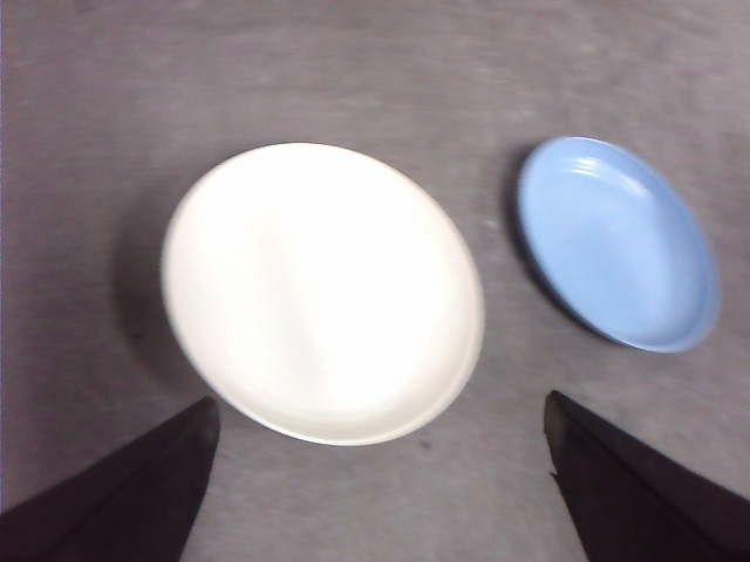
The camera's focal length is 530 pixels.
Operator: the white plate at <322, 293>, width
(in inches) Reply in plain English.
Robot: About 8.2 inches, judging by the image.
Operator: Tell me which of the blue plate at <618, 242> and the white plate at <322, 293> is more distant from the lens. Reply in plain English.
Robot: The blue plate sits farther back.
Operator: What distance is there between the blue plate at <618, 242> and the white plate at <322, 293>? (in inches) Reply in plain English.
Robot: Roughly 11.2 inches.
